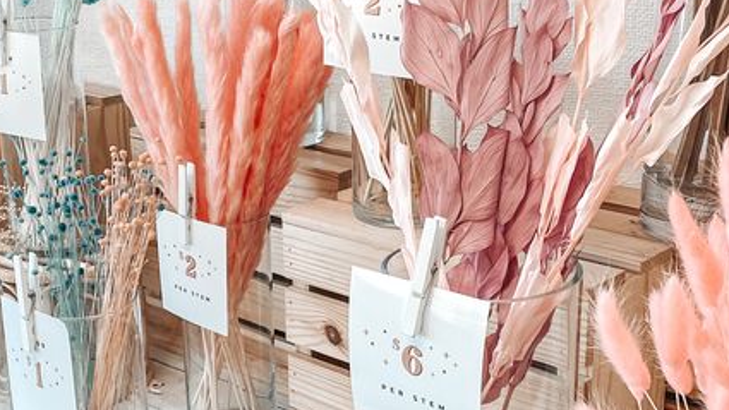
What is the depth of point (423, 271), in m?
0.843
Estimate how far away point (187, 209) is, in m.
1.186
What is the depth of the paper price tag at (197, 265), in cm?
119.8
